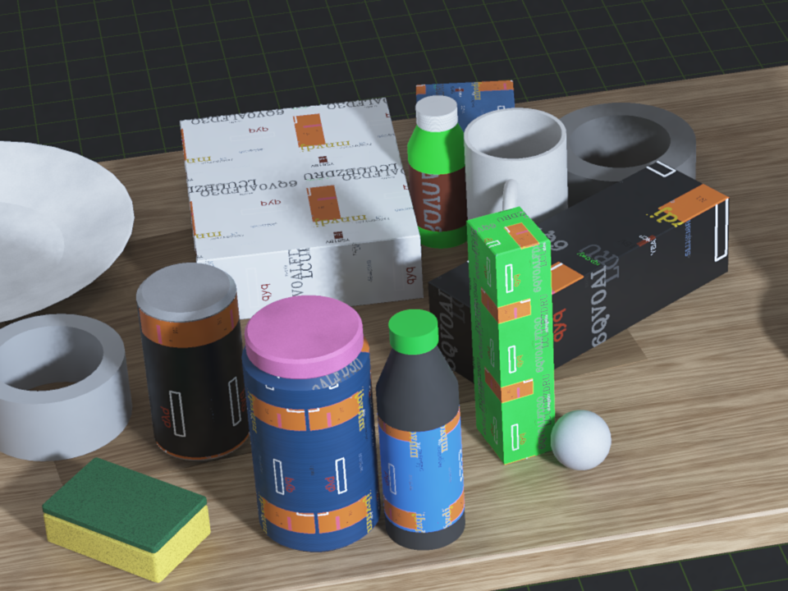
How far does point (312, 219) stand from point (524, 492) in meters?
0.30

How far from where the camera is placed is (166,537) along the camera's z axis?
1734mm

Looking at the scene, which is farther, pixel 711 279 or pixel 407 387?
pixel 711 279

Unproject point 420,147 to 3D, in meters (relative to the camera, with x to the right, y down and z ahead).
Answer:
(0.019, -0.108, 2.002)

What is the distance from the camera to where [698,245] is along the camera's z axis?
1.96 meters

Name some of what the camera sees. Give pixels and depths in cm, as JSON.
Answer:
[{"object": "bottle", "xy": [438, 174], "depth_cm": 200.5}]

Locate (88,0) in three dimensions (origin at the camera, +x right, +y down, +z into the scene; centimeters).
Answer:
(-47.5, -45.8, 427.2)

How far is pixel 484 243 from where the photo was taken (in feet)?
5.72

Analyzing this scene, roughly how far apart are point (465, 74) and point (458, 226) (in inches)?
78.90

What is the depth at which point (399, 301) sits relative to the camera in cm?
198.8

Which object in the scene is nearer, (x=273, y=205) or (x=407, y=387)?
(x=407, y=387)

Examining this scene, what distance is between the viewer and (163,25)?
4193 millimetres

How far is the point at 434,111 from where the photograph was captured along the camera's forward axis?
1.99m

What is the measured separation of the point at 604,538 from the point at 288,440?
217 mm

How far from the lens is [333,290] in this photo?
197.5 cm

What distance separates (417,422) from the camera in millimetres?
1698

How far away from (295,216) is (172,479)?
25.1 centimetres

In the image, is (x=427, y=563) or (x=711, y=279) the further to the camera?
(x=711, y=279)
